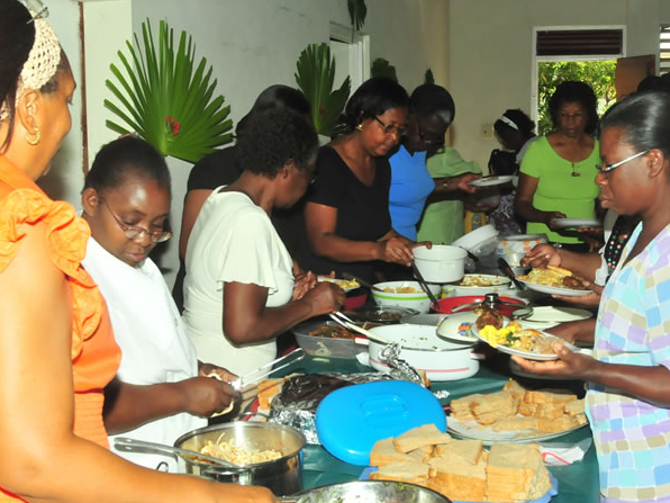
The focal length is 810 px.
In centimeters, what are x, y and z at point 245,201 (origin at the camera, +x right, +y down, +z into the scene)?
(-26, -14, 234)

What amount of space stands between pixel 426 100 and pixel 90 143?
1781 millimetres

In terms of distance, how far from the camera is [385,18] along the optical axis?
7082 millimetres

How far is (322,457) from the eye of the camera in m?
1.84

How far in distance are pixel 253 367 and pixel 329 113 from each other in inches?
121

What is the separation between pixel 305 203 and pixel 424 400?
172cm

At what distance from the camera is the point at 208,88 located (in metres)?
3.96

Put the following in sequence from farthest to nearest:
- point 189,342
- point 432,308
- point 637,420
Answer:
1. point 432,308
2. point 189,342
3. point 637,420

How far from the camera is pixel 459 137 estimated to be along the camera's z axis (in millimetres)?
9945

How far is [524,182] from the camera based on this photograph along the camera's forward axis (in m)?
4.41

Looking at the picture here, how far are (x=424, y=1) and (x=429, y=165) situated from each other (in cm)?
407

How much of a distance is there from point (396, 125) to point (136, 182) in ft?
5.56

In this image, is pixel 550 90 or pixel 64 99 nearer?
pixel 64 99

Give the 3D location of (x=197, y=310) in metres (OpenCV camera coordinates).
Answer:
(-0.42, 0.18, 2.45)

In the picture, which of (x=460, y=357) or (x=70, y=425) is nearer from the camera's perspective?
(x=70, y=425)

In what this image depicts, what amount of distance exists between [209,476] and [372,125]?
90.4 inches

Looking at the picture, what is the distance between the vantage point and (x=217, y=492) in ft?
3.40

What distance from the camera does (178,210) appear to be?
3.80 metres

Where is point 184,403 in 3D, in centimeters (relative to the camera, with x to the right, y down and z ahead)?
(-32, 32, 171)

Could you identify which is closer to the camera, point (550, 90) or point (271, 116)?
point (271, 116)

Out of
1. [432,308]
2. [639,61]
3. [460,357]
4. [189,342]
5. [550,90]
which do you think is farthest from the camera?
[550,90]

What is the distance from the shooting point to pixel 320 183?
3442 millimetres

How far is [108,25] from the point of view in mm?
3251
